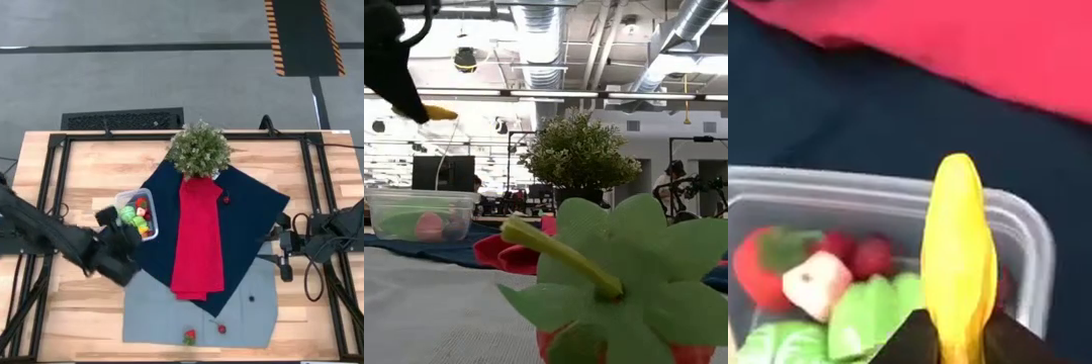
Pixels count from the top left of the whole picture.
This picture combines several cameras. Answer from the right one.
Q1. How wide must the gripper open to fit around the small pale cube at column 814, row 287 in cm? Answer in JSON.
A1. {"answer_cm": 2.8}

Q2. What's the range from the camera to the small pale cube at column 814, row 287 in cm? Answer in JSON.
A2. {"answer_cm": 23.1}

Q3. depth check: the strawberry at column 762, row 261 vs the yellow banana at column 960, row 316, which is farther
Answer in JSON.
A3. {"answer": "strawberry"}

